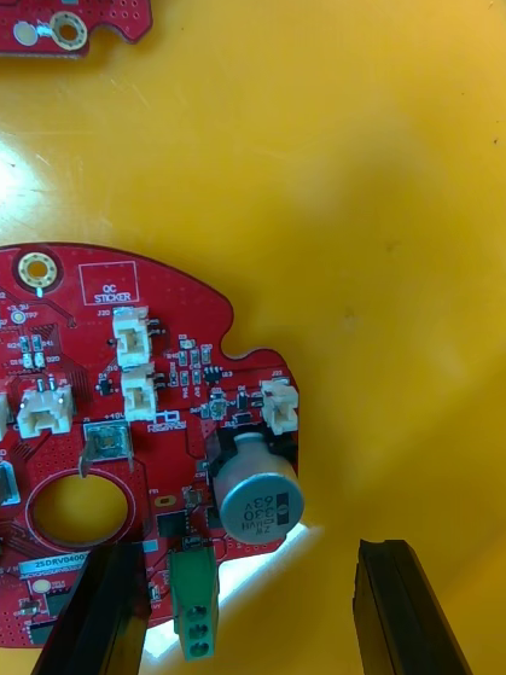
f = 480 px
Input: Please verify whether the lens is less than 6.7 inches from the round red circuit board at pixel <122, 442>.
Output: Yep
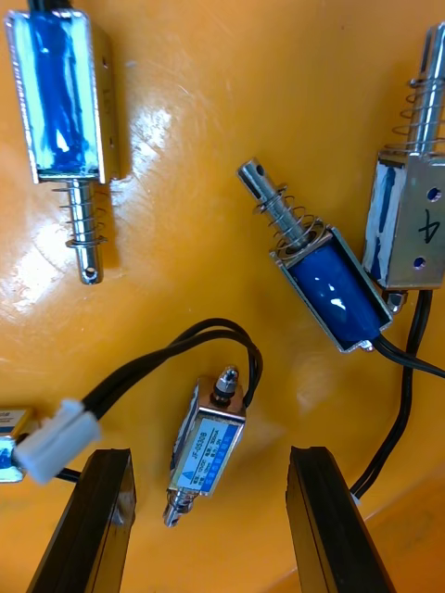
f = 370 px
Input: Please verify whether the lens is less than 1 inch from the spot at pixel <245, 36>.
Output: Nope
